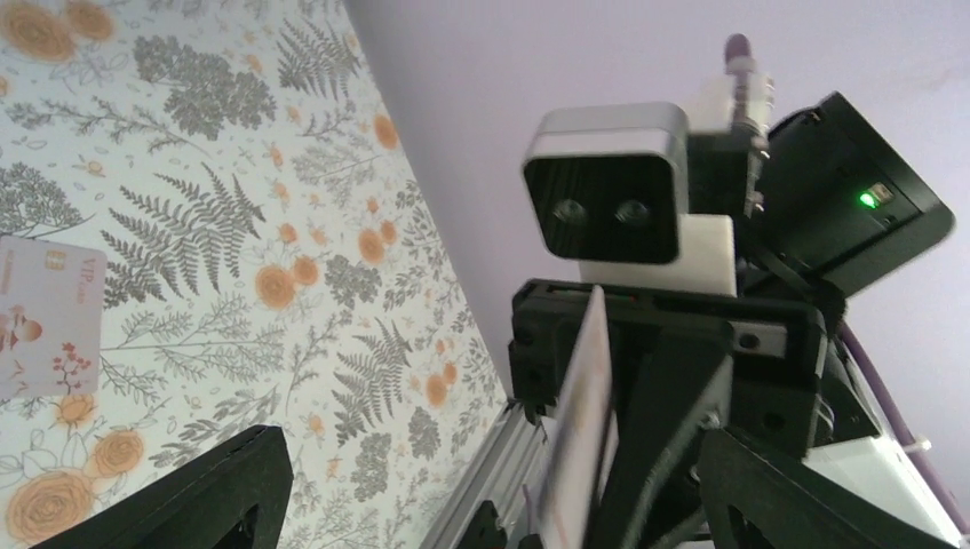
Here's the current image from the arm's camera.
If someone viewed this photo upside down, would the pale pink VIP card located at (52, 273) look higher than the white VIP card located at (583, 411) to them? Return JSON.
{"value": "no"}

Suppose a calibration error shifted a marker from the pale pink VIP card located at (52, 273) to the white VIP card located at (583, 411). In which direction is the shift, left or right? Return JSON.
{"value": "right"}

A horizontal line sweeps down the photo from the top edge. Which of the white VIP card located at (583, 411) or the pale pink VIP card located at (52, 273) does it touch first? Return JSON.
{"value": "the pale pink VIP card"}

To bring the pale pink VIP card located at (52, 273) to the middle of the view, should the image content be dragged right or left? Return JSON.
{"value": "right"}

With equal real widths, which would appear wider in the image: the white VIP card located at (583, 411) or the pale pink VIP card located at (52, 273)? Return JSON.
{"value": "the white VIP card"}

